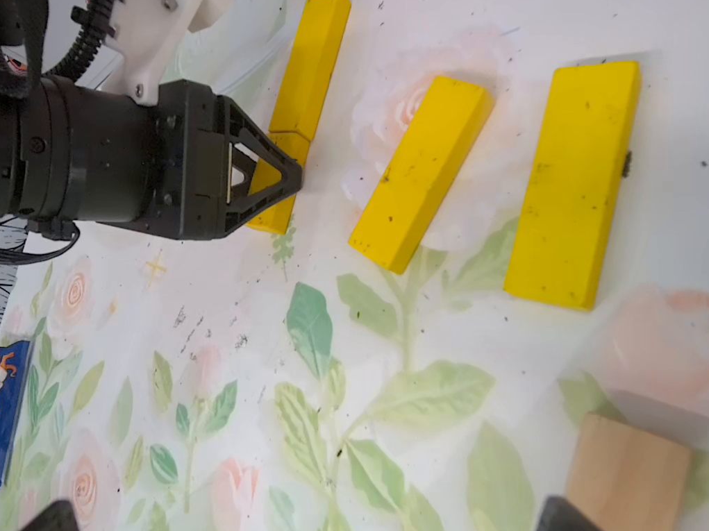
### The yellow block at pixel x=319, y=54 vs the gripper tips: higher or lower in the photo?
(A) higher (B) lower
(A)

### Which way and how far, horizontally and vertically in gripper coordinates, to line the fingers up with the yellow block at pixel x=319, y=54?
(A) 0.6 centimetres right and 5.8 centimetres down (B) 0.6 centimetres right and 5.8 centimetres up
(B)

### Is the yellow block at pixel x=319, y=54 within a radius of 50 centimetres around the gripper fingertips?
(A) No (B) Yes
(B)

